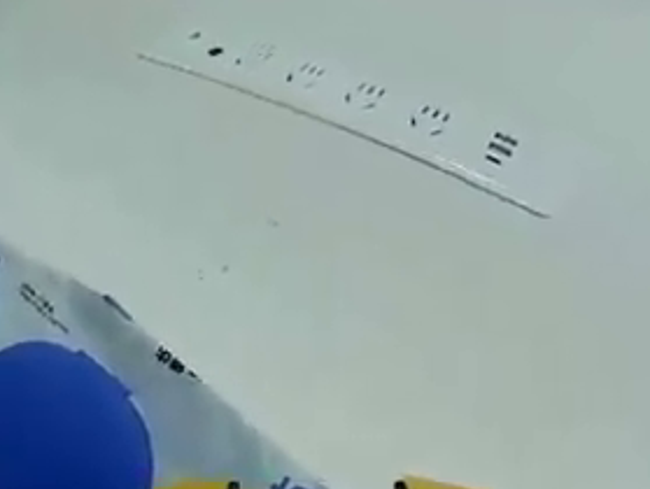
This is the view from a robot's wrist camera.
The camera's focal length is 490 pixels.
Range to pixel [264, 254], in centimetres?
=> Approx. 21.7 centimetres.
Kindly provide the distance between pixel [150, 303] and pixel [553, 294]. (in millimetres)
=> Approx. 177 millimetres.
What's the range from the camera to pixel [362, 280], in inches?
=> Approx. 8.2 inches.
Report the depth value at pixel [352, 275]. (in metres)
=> Approx. 0.210 metres.
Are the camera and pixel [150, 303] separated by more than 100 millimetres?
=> Yes.
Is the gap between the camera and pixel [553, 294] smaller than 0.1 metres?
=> No.
